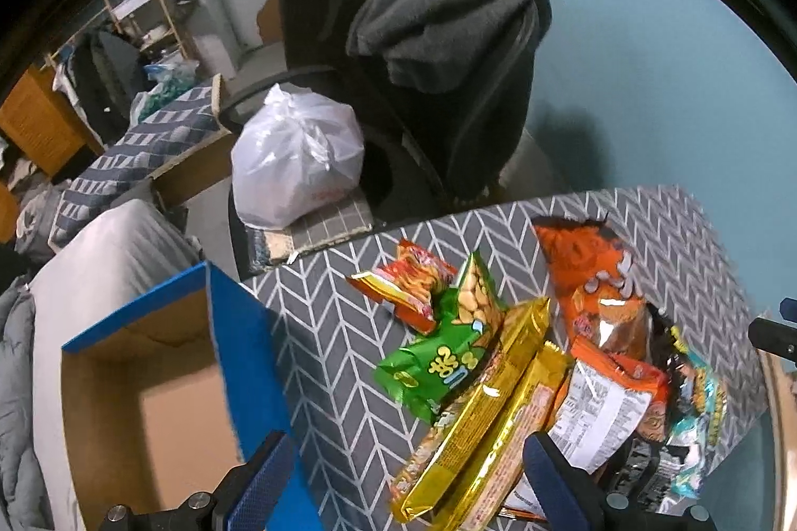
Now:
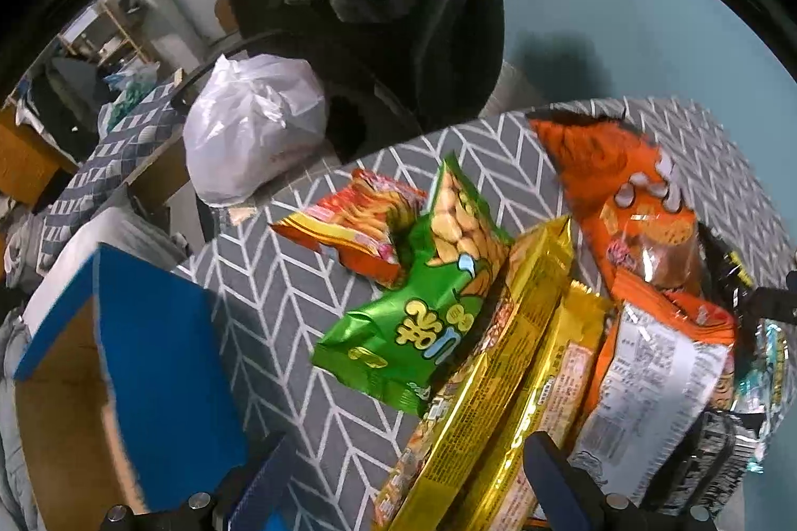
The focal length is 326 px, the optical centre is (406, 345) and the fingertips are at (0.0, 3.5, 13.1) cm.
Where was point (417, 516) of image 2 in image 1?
[427, 489]
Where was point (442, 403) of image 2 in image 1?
[449, 416]
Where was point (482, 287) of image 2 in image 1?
[485, 342]
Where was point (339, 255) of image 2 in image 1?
[394, 308]
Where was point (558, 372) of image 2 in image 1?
[529, 402]
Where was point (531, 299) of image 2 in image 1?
[516, 352]
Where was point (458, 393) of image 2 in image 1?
[462, 409]
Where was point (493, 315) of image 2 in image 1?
[490, 360]
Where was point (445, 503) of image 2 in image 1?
[446, 484]
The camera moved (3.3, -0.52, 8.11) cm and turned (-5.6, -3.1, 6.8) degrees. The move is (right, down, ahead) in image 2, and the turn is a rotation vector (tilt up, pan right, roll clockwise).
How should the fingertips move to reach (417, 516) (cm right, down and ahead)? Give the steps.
Match in image 1: (427, 489)
Lens distortion: significant, but it mostly cancels in the depth
With the camera's turn undone = (427, 489) rotated by (5.6, 3.1, -6.8) degrees = (458, 449)
Shift in y = 449 - 516 = -67 px
Pixels from centre = 449 - 345 = 104 px
Depth = (focal length * move down - pixels from centre * move ahead) / shift = (326 * (-0.52) - 104 * 8.11) / (-67) = (-169.52 - 843.44) / (-67) = -1012.96 / (-67) = 15.1 cm
Right of the camera: about 0.5 cm
Down from the camera: about 8.8 cm
From the fingertips = (right, down, depth) - fingertips = (0.5, 8.8, 15.1) - (0.0, 3.5, 13.1) = (0.5, 5.3, 2.0) cm
Between the fingers? no
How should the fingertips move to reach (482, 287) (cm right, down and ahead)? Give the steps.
Match in image 1: (485, 342)
Lens distortion: small
With the camera's turn undone = (485, 342) rotated by (5.6, 3.1, -6.8) degrees = (502, 299)
Shift in x = 502 - 482 = 20 px
Pixels from centre = 502 - 406 = 96 px
Depth = (focal length * move right - pixels from centre * move ahead) / shift = (326 * 3.3 - 96 * 8.11) / 20 = (1075.8 - 778.56) / 20 = 297.24 / 20 = 14.9 cm
Right of the camera = (x - centre x) * depth / focal length = (482 - 406) * 14.9 / 326 = 3.5 cm
Down from the camera = (y - centre y) * depth / focal length = (287 - 345) * 14.9 / 326 = -2.7 cm
From the fingertips = (right, down, depth) - fingertips = (3.5, -2.7, 14.9) - (0.0, 3.5, 13.1) = (3.5, -6.2, 1.8) cm
Between the fingers? no
